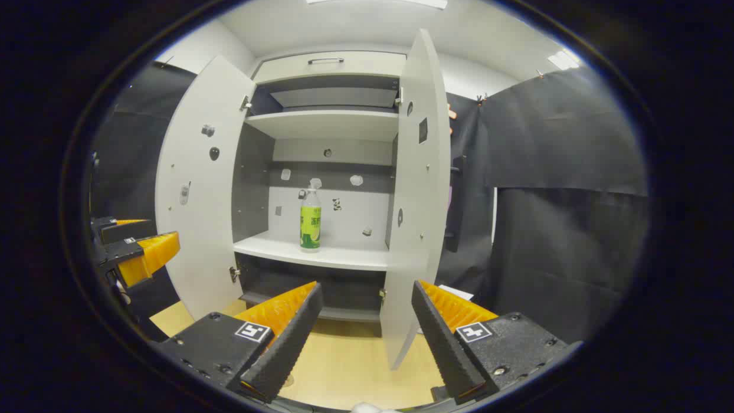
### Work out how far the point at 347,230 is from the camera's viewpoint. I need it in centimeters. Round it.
The depth is 75 cm.

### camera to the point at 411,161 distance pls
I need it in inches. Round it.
Estimated at 13 in.

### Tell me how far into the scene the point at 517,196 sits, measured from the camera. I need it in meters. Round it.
0.72 m from the camera.

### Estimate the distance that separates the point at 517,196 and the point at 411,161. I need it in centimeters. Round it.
I'd say 78 cm.

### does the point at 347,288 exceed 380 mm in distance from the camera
Yes

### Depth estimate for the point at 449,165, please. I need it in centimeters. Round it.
20 cm.

